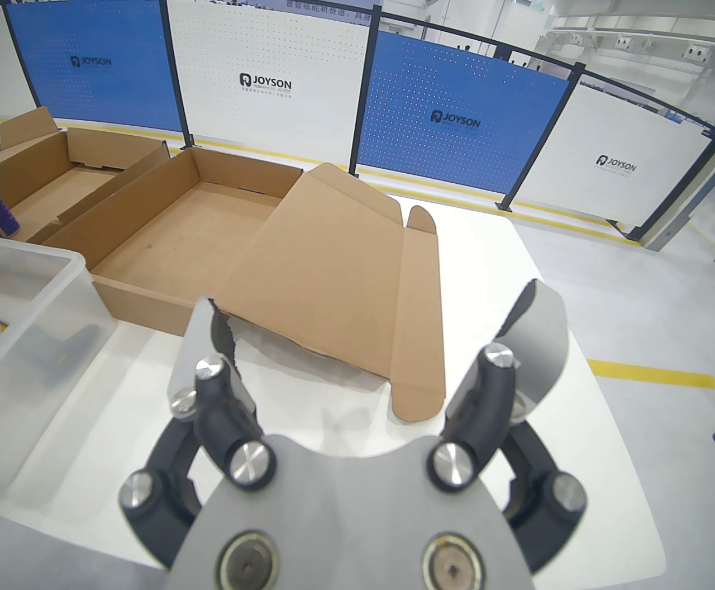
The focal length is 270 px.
In this picture, how far from the camera is point (445, 164)? No need to be exact.
=> 229 cm
Determine whether point (134, 215) is positioned farther from the camera than point (579, 299). Reply YES or NO.
=> NO
Give the depth of point (489, 303) relative to the camera. No need to be exact.
=> 40 cm
Order point (400, 410) and point (243, 235) by distance to the camera: which is closest?
=> Point (400, 410)
What distance is point (349, 168) from the camera at? No need to be exact.
=> 239 cm
Calculate the distance from point (243, 235) to point (400, 410). No need to be exact.
=> 34 cm
